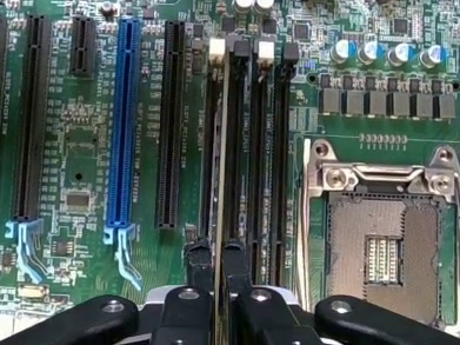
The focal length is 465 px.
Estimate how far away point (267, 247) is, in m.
0.200
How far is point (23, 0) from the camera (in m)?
0.212
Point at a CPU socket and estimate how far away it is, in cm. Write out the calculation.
Location: (379, 249)
Edge pixels: (326, 255), (437, 259)
Apparent span = sqrt((437 - 326)^2 + (259 - 255)^2) = 111 px
True span: about 4.8 cm
Depth = focal length * true span / apparent span = 465 * 4.8 / 111 = 20.1 cm
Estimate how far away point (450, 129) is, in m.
0.207
